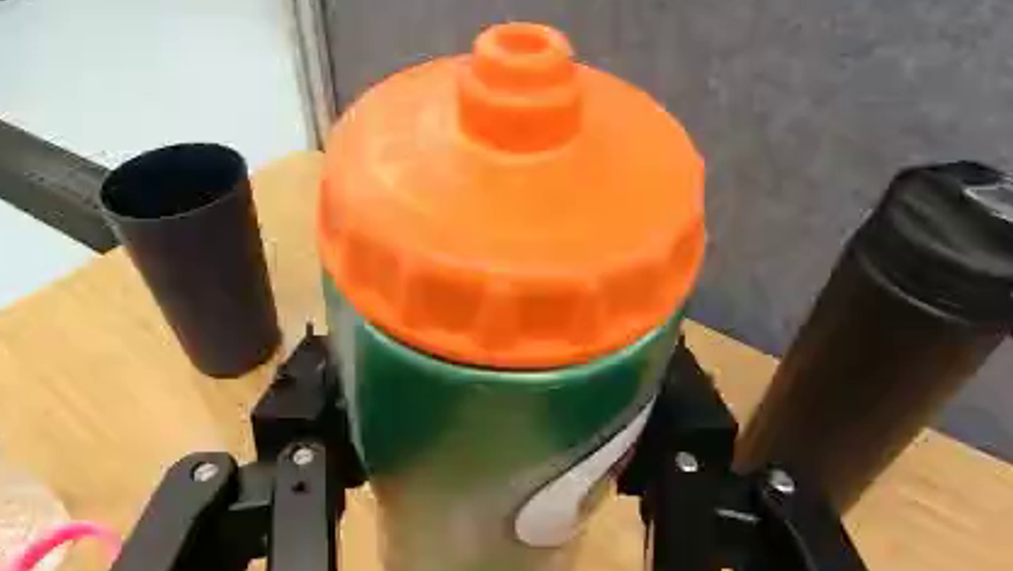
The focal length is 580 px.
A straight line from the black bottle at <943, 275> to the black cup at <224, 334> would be 0.434 m long.
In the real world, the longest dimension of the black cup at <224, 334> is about 0.177 m.
